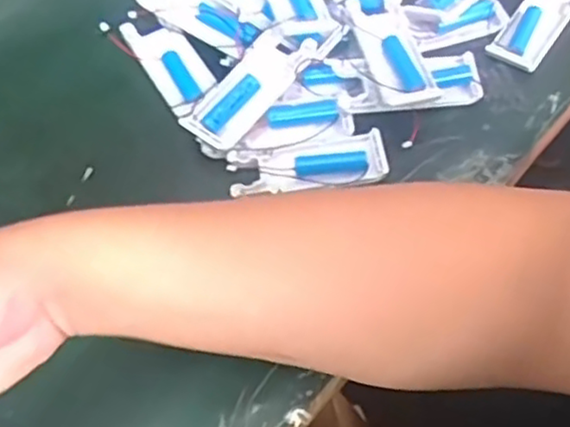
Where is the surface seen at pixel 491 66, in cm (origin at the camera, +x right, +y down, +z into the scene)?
(15.4, -10.9, 50.0)

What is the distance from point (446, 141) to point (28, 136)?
29.5cm

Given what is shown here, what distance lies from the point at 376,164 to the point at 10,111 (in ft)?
0.869

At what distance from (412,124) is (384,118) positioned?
2.0 cm

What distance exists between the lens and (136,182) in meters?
0.484

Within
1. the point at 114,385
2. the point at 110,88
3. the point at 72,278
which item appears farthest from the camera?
the point at 110,88

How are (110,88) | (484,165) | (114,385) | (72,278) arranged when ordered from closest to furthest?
1. (72,278)
2. (114,385)
3. (484,165)
4. (110,88)

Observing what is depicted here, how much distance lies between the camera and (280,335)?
1.171 ft

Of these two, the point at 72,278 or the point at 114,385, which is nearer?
the point at 72,278

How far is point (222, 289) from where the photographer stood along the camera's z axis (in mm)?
347

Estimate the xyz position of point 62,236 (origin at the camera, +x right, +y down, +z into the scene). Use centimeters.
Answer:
(-10.0, 1.1, 32.8)

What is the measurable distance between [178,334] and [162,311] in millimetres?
18

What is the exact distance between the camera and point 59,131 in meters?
0.510

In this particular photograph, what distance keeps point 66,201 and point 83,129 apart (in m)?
0.056

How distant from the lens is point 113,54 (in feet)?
1.739

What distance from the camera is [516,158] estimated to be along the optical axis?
0.464 meters

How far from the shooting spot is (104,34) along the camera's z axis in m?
0.530

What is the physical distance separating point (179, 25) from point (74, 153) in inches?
4.83

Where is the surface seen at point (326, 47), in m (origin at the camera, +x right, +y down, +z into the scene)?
(0.032, -0.121, 0.508)

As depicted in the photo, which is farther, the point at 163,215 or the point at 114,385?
the point at 114,385

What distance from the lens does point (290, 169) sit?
0.462 m

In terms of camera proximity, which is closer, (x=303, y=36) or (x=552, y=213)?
(x=552, y=213)

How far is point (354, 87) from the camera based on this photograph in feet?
1.646
